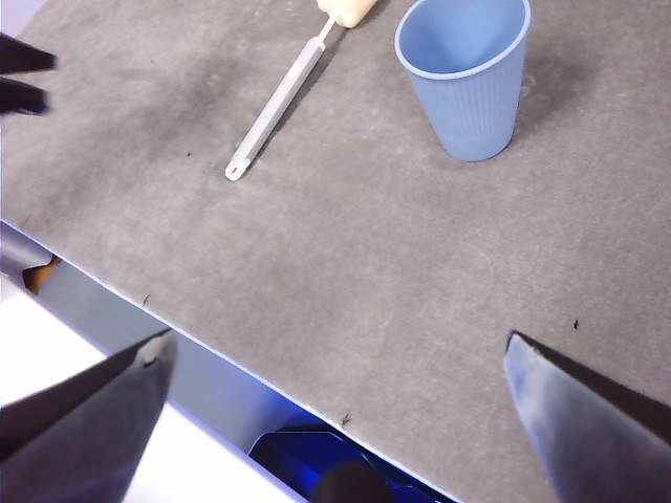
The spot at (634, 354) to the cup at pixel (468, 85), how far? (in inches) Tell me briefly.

The distance is about 7.4 inches.

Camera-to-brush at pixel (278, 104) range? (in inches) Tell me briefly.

Roughly 18.3 inches from the viewpoint.

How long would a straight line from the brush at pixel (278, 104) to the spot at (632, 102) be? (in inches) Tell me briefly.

The distance is about 11.9 inches.

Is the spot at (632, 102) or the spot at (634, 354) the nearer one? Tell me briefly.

The spot at (634, 354) is closest.

